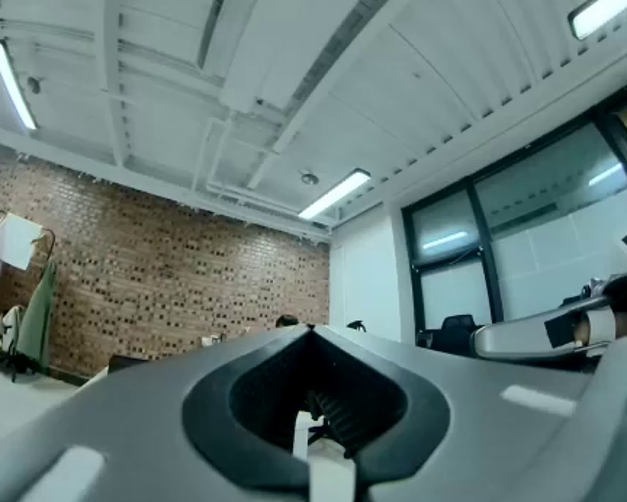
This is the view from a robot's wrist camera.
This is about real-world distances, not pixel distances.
- Report the point-to-point distance between point <189, 218> and point <205, 243>. Roughly is fine. Answer in a sentence.
- The distance is about 0.4 metres.
- Report the point-to-point distance between point <343, 209> and point <279, 151>. Roughly is fine. Answer in a sentence.
- The distance is about 1.5 metres.
- Report the point-to-point distance between point <228, 131> and point <201, 182>. Roughly is fine. Answer in a sentence.
- The distance is about 1.1 metres.
- depth from camera for point <343, 209>
Roughly is fine. Tell me briefly.
- 3.4 metres or so.
- Compute the depth of point <201, 182> in camera coordinates. Roughly is fine. Tell me briefly.
- Approximately 2.6 metres.
- How far into the scene is point <279, 151>, counting from the camera? Roughly is fine. Tell me briefly.
- 2.2 metres.
- Between point <189, 218> and point <148, 285>, which is further from where the shot was taken? Answer in a sentence.
- Point <189, 218> is the farther one.
- distance camera point <228, 131>
Roughly is fine. Tell me briefly.
- Depth: 1.8 metres.
